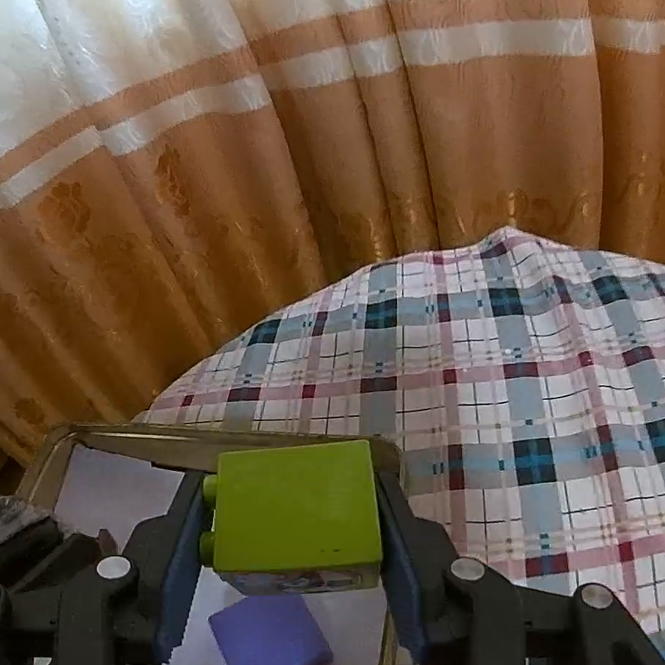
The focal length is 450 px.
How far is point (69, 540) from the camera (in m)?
0.134
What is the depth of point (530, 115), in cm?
32.6
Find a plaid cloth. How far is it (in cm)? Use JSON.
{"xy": [611, 447], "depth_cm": 17.8}
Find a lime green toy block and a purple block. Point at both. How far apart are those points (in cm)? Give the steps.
Lime green toy block: pixel (296, 513), depth ≈ 9.6 cm
Purple block: pixel (269, 641), depth ≈ 15.3 cm
Difference in the image plane ≈ 7.6 cm
Depth difference = 15.3 - 9.6 = 5.7 cm
Straight-line distance = sqrt(difference in the image plane^2 + depth difference^2) = sqrt(7.6^2 + 5.7^2) = 9.5 cm
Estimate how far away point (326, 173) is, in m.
0.440
